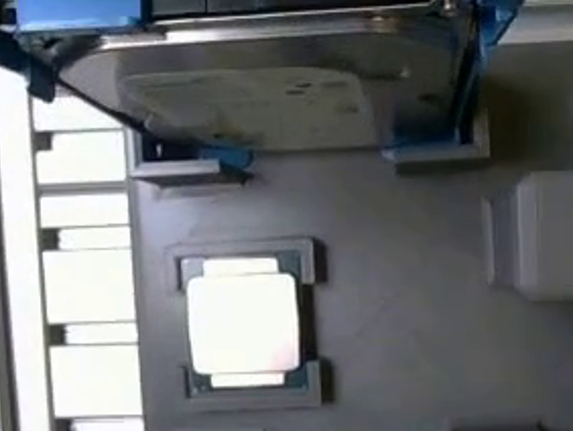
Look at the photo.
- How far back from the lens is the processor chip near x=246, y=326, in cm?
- The depth is 30.8 centimetres.
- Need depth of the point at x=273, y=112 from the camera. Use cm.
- Somewhere near 24.9 centimetres.
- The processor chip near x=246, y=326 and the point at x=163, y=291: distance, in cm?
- About 4.1 centimetres, straight-line.
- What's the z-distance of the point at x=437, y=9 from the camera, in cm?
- Estimated at 16.8 centimetres.
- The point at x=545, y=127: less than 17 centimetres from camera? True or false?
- false
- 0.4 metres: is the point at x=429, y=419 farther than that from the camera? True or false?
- false
